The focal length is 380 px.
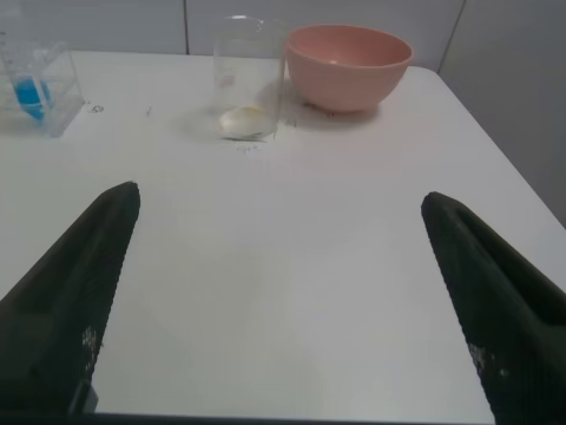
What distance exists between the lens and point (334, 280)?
0.928ft

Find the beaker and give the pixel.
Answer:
(245, 77)

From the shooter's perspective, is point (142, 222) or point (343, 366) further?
point (142, 222)

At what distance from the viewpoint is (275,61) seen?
0.393 m

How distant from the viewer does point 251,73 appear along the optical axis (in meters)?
0.393

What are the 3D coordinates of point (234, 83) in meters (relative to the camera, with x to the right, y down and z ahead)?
(-0.052, -0.136, 0.401)

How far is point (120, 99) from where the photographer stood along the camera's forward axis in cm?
46.4

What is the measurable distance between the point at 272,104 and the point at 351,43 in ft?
0.549

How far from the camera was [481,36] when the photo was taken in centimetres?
60.6

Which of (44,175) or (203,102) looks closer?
(44,175)

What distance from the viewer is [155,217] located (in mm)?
314

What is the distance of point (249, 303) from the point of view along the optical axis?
10.24 inches

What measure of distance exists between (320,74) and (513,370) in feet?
1.249

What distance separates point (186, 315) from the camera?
0.248 metres

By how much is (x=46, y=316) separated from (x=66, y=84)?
1.426 feet

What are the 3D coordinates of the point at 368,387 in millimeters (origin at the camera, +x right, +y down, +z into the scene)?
(49, 102, 226)

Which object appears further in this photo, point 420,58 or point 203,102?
point 420,58

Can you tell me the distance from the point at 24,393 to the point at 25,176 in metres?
0.348
